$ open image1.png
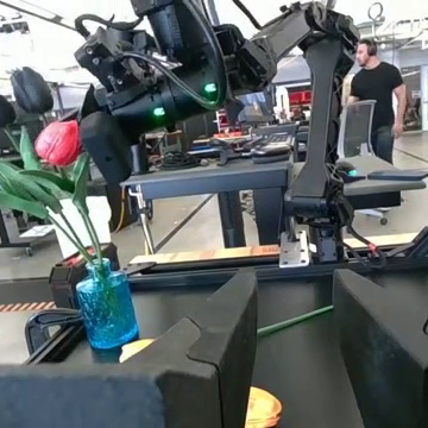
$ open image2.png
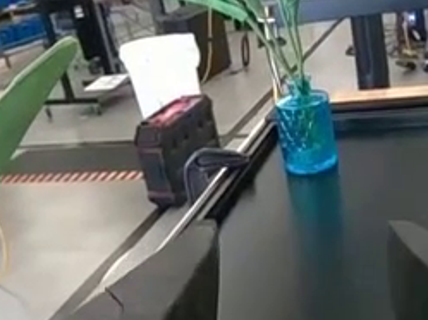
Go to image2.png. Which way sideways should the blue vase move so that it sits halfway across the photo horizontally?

Left.

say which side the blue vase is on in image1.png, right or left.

Left.

